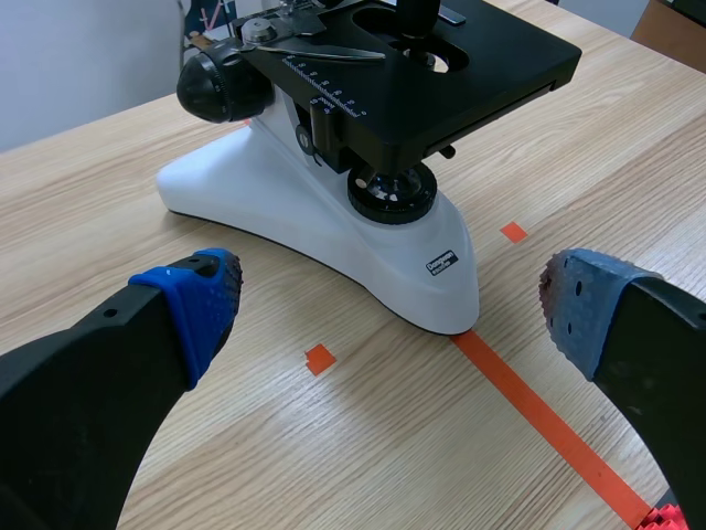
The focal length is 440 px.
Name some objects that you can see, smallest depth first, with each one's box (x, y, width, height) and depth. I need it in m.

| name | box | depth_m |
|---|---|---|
| white and black microscope | [158, 0, 423, 335] | 0.203 |
| orange tape strip | [452, 331, 199, 198] | 0.274 |
| orange tape strip | [306, 344, 29, 33] | 0.326 |
| orange tape strip | [501, 222, 26, 21] | 0.406 |
| brown cardboard box | [632, 0, 74, 73] | 0.759 |

